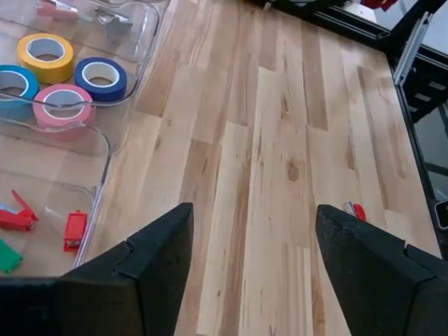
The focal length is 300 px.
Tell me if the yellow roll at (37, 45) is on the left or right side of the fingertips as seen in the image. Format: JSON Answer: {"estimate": "left"}
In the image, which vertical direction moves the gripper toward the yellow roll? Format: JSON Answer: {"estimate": "up"}
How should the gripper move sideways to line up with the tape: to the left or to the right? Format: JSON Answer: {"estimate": "left"}
